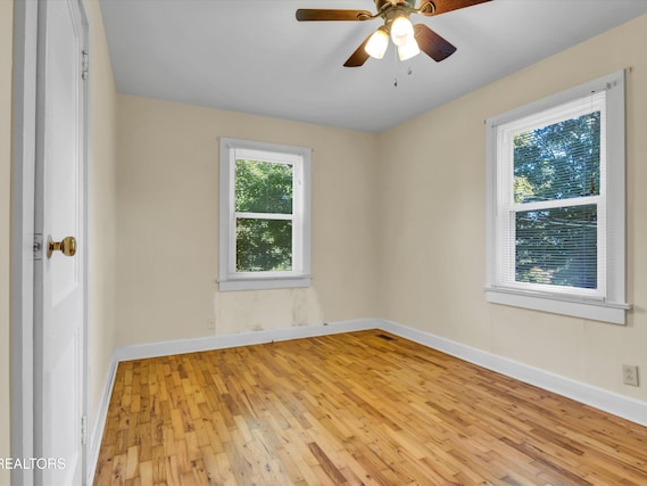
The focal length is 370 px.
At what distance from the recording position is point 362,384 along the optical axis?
296 cm

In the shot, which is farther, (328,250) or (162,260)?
(328,250)

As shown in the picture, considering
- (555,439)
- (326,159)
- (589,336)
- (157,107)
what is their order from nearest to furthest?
(555,439)
(589,336)
(157,107)
(326,159)

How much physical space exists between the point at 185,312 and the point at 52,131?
291cm

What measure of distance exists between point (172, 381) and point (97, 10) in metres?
2.63

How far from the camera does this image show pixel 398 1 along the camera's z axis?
190 cm

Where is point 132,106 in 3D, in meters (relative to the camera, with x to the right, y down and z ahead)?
(-1.87, -1.33, 3.60)

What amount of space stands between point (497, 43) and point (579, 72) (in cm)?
64

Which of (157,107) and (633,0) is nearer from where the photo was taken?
(633,0)

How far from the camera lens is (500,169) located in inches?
128

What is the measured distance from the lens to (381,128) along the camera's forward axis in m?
4.67

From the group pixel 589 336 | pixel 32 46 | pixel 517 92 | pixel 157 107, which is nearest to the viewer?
pixel 32 46

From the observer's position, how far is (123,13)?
7.64 feet

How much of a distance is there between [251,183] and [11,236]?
3.49 metres

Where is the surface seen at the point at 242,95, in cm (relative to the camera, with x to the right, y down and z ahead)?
(-79, -144, 358)

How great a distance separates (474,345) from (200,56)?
344 centimetres

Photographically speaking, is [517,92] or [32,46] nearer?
[32,46]

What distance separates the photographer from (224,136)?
13.1 feet

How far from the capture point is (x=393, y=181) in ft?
15.1

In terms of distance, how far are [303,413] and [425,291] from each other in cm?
214

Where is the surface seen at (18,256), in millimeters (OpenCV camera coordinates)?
(-652, 29, 790)

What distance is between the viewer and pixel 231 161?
405 centimetres

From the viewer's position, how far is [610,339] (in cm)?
249
